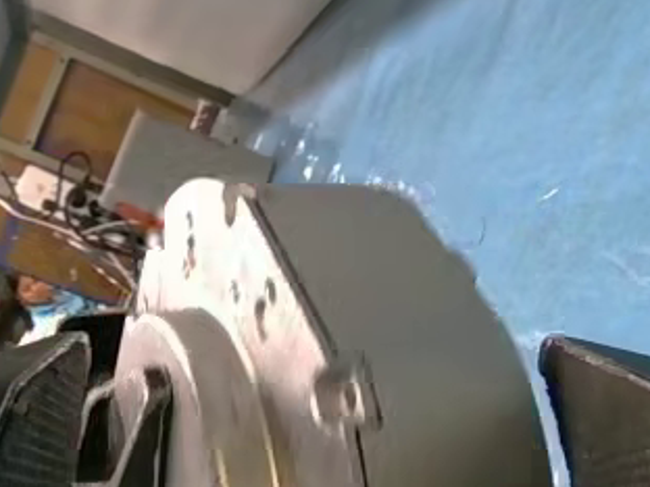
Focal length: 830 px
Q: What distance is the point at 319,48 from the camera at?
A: Around 913mm.
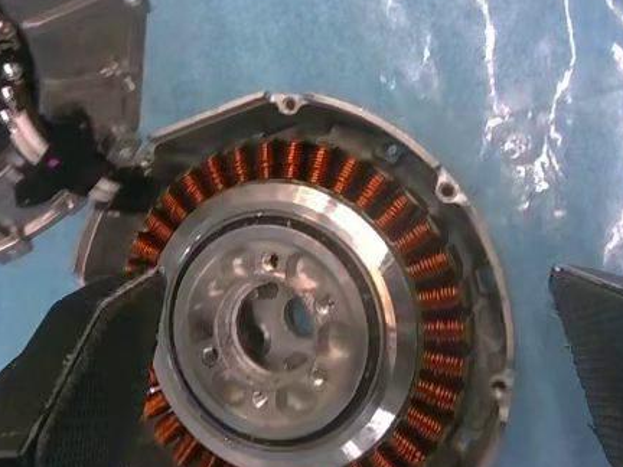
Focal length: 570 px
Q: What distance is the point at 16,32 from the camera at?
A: Around 92mm.
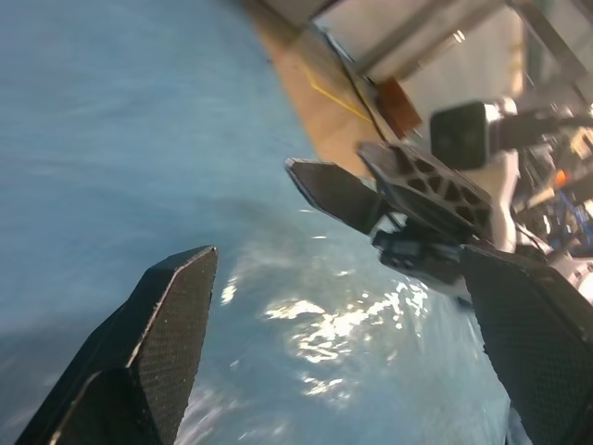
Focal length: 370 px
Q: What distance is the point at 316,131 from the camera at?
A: Around 454mm.
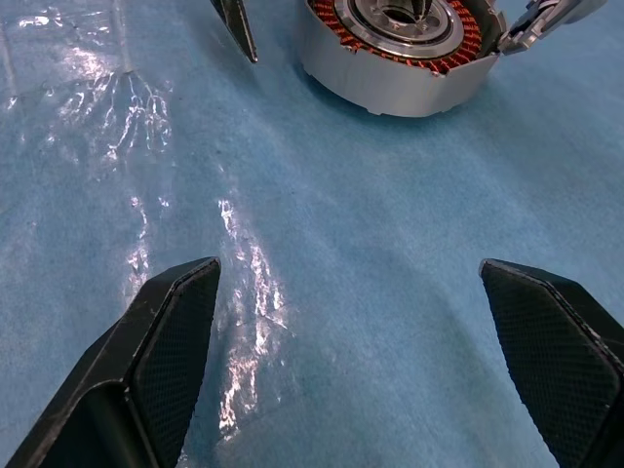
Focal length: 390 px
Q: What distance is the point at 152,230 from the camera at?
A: Around 135mm.
